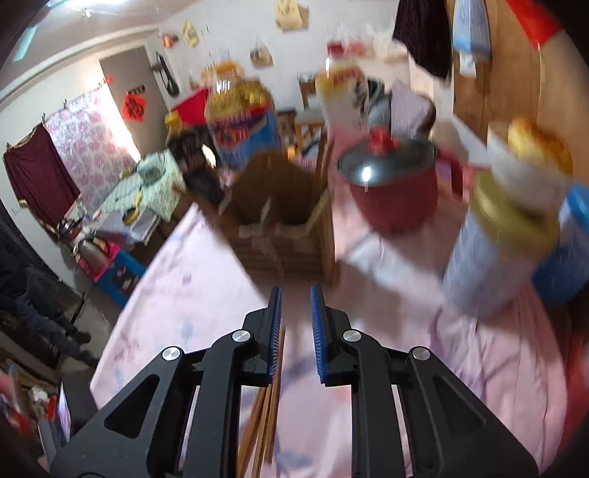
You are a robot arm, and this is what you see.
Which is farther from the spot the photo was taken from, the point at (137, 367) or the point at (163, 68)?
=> The point at (163, 68)
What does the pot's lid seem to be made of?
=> The lid seems to be mostly clear glass.
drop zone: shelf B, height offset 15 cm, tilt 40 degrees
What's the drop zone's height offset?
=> 15 cm
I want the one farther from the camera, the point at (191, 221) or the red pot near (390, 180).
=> The point at (191, 221)
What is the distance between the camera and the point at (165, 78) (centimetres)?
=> 206.3 centimetres
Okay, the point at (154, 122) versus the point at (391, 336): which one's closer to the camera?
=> The point at (391, 336)
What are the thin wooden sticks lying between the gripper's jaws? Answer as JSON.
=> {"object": "chopsticks"}
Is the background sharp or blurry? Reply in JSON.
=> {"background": "blurry"}
